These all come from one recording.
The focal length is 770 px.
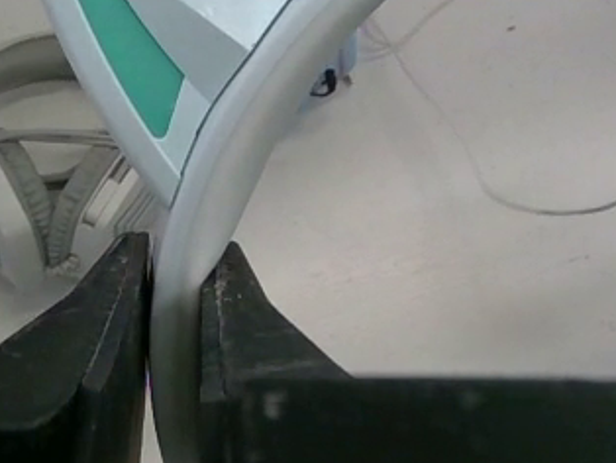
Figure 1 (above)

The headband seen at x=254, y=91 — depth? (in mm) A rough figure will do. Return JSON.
{"value_mm": 107}
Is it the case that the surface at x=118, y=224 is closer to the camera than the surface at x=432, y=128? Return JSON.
{"value": true}
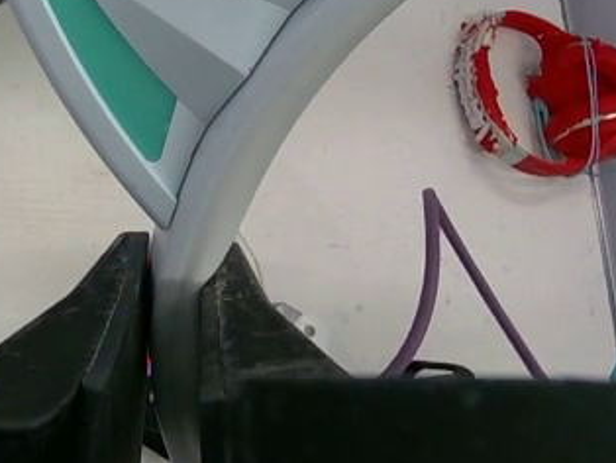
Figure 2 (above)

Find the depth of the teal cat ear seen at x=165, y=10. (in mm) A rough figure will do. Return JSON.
{"value_mm": 100}
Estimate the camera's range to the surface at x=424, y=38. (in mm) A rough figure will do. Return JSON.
{"value_mm": 713}
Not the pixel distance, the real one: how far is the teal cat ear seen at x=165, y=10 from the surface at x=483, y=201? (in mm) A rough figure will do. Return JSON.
{"value_mm": 655}
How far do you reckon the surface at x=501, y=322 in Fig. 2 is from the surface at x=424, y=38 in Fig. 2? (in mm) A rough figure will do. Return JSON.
{"value_mm": 265}
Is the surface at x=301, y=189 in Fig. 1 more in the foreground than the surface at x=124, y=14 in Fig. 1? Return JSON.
{"value": false}
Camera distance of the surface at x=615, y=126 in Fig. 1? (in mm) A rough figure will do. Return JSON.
{"value_mm": 684}
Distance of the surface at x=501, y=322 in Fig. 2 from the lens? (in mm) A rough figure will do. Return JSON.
{"value_mm": 722}
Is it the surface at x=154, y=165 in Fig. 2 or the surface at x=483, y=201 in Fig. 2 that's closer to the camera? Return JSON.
{"value": "surface at x=154, y=165 in Fig. 2"}
